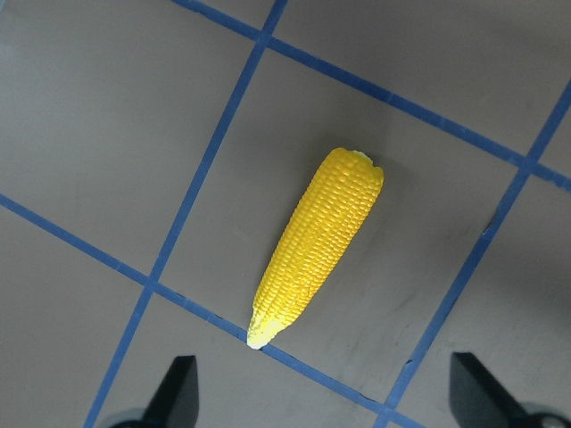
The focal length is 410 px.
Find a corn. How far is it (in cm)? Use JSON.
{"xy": [340, 196], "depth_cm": 30.5}
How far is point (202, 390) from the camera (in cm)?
38.4
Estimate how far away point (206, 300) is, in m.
0.375
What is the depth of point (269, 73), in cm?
34.9
